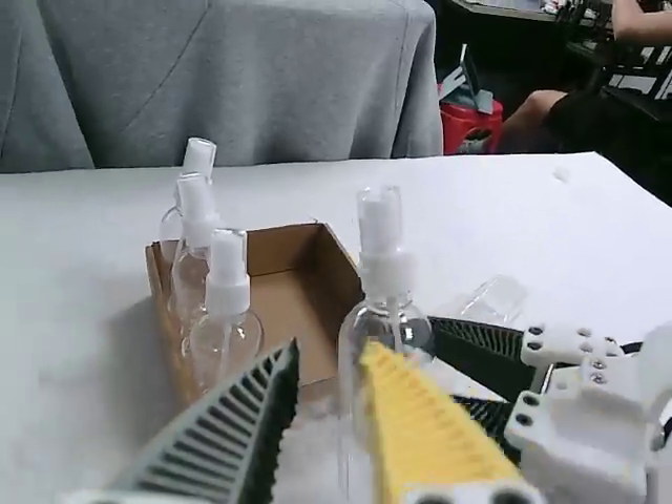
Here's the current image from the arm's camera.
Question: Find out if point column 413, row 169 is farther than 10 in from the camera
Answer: yes

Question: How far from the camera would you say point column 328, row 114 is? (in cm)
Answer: 53.8 cm

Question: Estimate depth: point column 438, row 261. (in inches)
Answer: 17.6 in

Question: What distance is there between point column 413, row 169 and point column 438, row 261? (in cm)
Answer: 14.7 cm

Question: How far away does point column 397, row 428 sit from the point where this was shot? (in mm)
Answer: 98 mm

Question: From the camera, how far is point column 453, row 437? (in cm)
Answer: 9.5 cm

